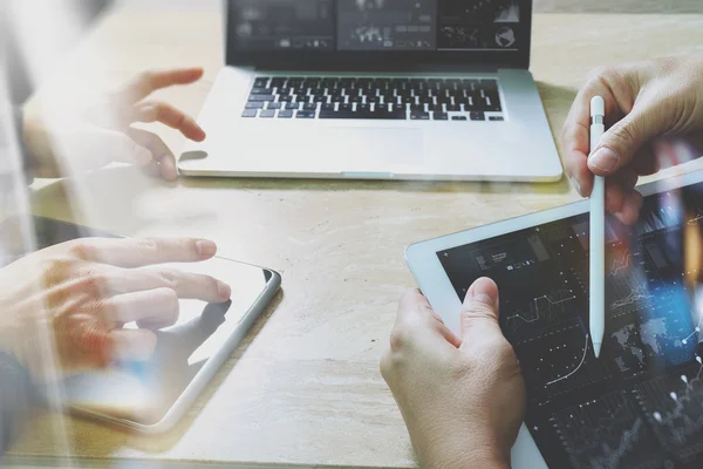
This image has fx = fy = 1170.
(1) From where the camera is, is the laptop trackpad the more distant one compared to the white stylus near (x=598, y=232)?
Solution: yes
(2) whats closer to the camera the spot at pixel (x=12, y=383) or the spot at pixel (x=483, y=134)
Solution: The spot at pixel (x=12, y=383).
(3) is the spot at pixel (x=84, y=301) nearer to camera compared to the laptop hinge
Solution: yes
(4) Give the 3D distance separating the laptop hinge near (x=381, y=69) and the laptop keyboard near (x=375, y=97).
Solution: 49 mm
